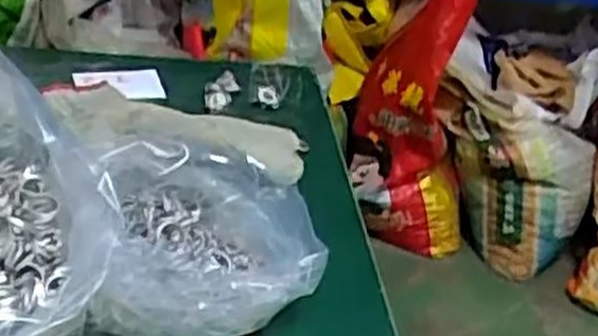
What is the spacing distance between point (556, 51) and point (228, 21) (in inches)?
35.55

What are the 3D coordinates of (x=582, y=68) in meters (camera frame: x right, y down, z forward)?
(0.674, -0.239, 2.048)

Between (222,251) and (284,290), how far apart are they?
0.056 metres

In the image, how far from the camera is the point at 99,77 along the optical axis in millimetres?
728

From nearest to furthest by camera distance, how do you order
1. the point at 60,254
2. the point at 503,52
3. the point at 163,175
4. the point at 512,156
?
the point at 60,254 < the point at 163,175 < the point at 512,156 < the point at 503,52

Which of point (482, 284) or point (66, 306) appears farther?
point (482, 284)

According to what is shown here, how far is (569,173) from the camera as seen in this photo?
1.862m

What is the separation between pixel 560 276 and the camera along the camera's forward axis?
6.280ft

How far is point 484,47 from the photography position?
204.1 centimetres

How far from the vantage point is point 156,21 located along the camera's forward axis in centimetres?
179.0

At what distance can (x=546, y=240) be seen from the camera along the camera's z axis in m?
1.872

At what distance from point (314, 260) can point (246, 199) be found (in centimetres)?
7.9

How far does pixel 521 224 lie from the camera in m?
1.859

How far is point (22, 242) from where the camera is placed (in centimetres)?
39.5

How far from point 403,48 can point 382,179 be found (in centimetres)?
29.5

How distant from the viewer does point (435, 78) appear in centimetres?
166.8

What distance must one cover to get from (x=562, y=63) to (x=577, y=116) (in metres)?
0.137

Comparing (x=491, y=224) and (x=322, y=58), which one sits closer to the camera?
(x=322, y=58)

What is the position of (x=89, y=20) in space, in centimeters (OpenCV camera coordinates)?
(-40.7, -28.6, 159.3)

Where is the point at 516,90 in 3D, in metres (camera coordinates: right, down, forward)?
(0.473, -0.170, 1.865)

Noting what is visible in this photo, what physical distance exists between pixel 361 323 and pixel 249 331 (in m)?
0.079

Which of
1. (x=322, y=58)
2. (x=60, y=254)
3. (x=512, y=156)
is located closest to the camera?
(x=60, y=254)

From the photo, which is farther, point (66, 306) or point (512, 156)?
point (512, 156)
